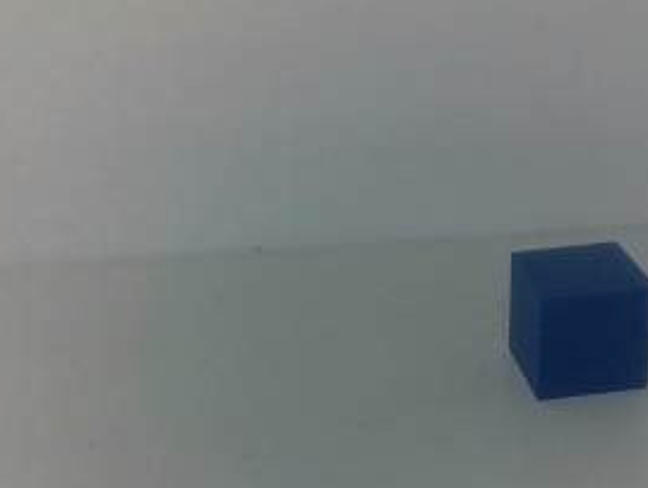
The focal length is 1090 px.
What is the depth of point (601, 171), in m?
0.62
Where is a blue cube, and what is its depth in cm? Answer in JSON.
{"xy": [584, 292], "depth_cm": 45.4}
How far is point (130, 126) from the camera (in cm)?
58.8
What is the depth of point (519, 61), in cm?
58.4
